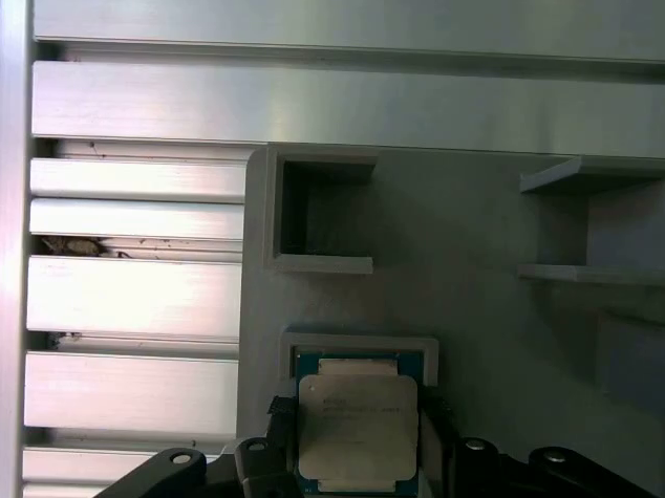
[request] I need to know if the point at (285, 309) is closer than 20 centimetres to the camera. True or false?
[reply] true
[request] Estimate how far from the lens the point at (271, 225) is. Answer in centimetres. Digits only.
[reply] 12.4
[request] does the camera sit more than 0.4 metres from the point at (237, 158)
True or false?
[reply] false
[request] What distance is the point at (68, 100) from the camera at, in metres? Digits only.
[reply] 0.168
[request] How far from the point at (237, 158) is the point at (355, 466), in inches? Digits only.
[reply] 4.9
